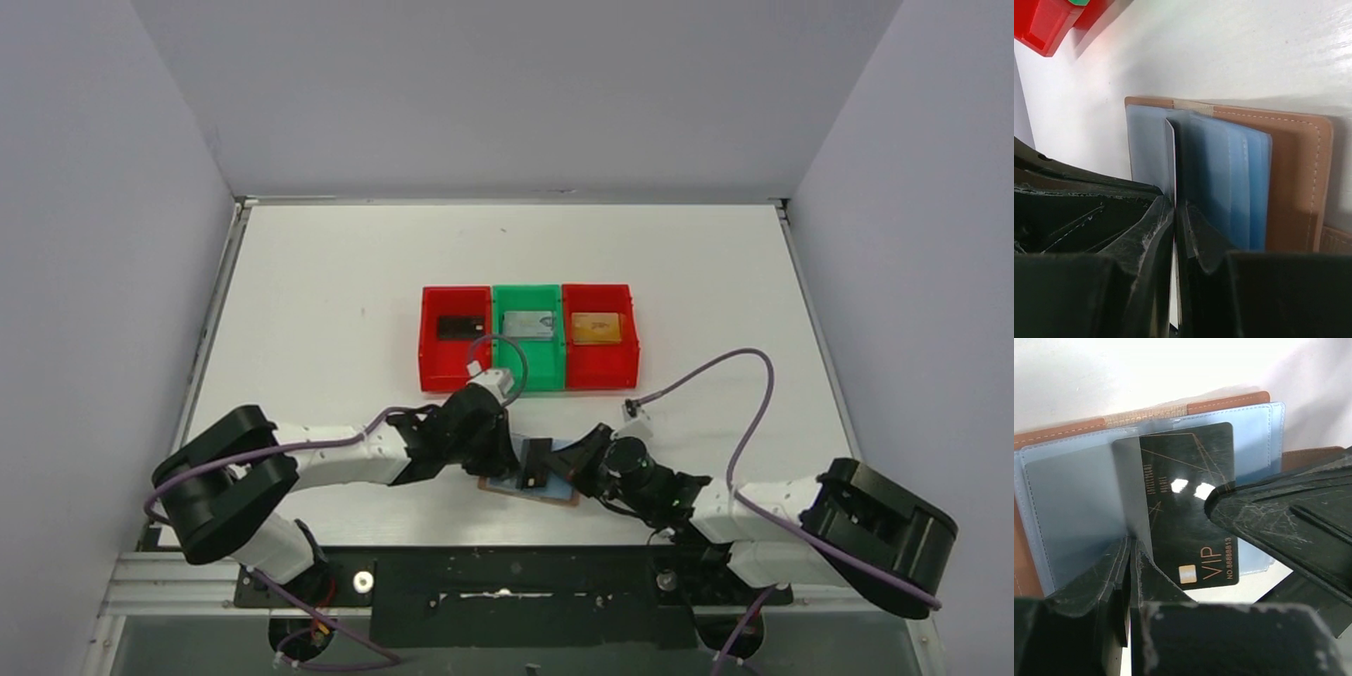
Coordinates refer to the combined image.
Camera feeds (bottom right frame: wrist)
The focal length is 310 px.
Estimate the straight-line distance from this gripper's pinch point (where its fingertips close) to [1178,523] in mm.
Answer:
26

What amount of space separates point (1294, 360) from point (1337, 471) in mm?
95

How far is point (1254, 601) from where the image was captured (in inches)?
9.96

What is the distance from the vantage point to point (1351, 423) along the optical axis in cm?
25.9

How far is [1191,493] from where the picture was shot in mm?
150

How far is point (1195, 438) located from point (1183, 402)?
0.081 feet

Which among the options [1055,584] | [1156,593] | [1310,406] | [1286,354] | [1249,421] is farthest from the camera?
[1310,406]

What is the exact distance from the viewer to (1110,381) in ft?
0.430

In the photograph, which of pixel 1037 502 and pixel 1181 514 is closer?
pixel 1037 502

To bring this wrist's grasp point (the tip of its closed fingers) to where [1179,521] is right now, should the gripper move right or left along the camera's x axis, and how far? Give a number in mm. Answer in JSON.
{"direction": "right", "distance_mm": 24}

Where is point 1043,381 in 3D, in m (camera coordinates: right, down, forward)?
(-0.055, -0.050, 0.114)

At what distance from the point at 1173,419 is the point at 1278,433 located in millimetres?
58

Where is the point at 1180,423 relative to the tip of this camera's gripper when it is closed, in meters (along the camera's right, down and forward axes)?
(0.024, -0.059, 0.002)

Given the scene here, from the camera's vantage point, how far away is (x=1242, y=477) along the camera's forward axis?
0.546 ft

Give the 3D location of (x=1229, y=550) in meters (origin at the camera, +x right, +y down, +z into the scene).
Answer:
(0.023, 0.022, 0.161)

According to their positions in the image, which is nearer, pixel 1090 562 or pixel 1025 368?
pixel 1025 368

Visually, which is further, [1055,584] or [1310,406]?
[1310,406]

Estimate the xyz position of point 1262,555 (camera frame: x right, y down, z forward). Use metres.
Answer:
(0.044, 0.028, 0.180)

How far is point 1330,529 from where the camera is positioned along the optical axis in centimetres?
14.1

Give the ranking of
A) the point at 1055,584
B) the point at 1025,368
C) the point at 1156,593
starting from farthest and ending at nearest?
the point at 1055,584 → the point at 1025,368 → the point at 1156,593

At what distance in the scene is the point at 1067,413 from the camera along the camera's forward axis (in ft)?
0.405

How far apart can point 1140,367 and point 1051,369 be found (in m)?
0.041

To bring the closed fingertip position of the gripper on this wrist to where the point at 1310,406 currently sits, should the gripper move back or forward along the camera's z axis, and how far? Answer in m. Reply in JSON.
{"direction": "forward", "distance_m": 0.074}

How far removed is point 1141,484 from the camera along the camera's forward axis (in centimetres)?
14.3

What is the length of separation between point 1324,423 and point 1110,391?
0.169 meters

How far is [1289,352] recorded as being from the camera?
194 mm

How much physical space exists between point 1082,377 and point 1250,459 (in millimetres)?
92
